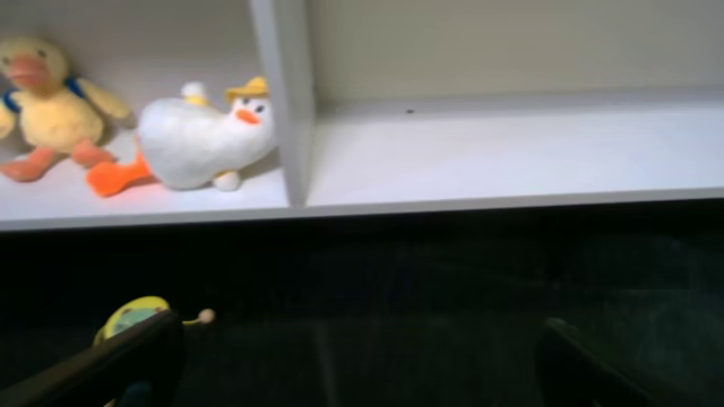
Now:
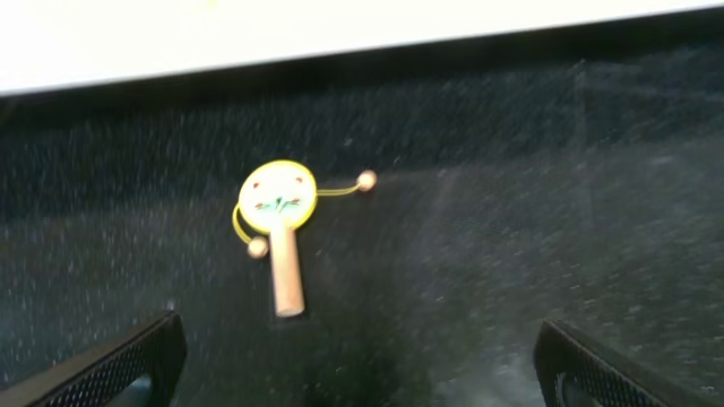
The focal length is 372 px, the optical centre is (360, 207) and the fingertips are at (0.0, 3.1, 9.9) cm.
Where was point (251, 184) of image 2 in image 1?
[123, 310]
